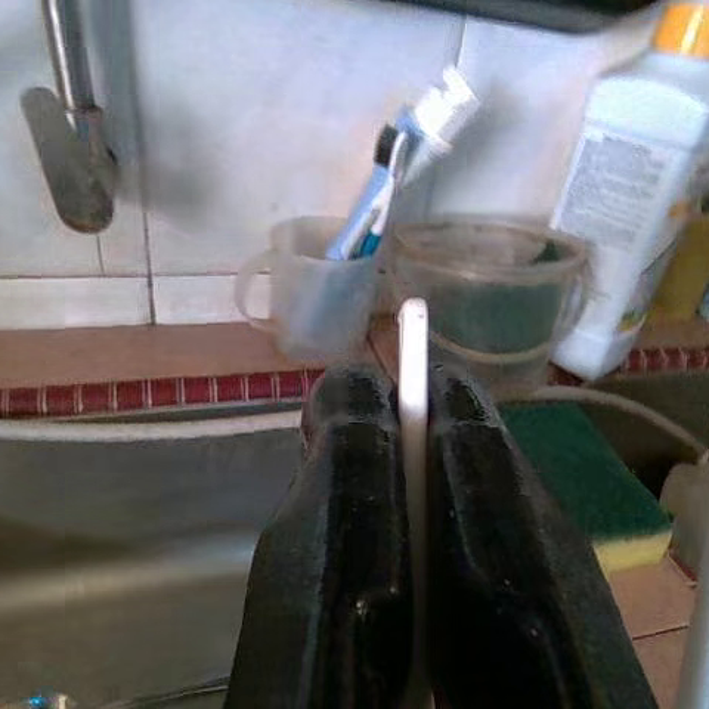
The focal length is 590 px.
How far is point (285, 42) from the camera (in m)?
0.34
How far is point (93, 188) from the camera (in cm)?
28.7
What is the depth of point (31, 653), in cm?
36.8
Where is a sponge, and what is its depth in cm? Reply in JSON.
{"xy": [600, 494], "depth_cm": 29.4}
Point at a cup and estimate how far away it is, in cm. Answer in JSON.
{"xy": [321, 296], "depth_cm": 36.0}
